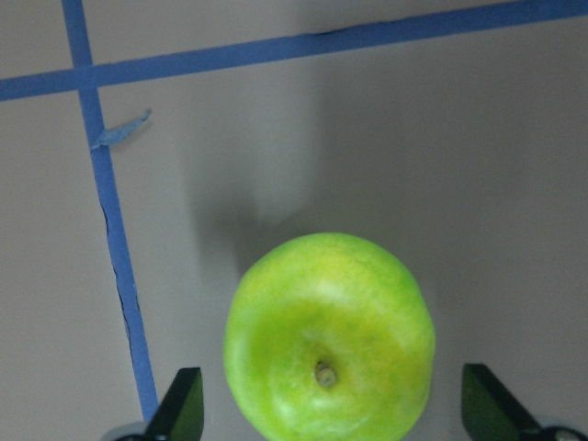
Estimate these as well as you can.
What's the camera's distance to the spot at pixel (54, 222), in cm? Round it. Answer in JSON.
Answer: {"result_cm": 21}
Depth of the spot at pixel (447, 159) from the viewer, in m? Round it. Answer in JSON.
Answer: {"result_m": 0.19}
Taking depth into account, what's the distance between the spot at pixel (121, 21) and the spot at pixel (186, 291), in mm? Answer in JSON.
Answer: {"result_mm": 129}
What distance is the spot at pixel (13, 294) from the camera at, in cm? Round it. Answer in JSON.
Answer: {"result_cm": 22}
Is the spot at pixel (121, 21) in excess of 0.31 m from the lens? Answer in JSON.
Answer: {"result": false}
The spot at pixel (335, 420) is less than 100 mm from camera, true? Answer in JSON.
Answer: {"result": false}
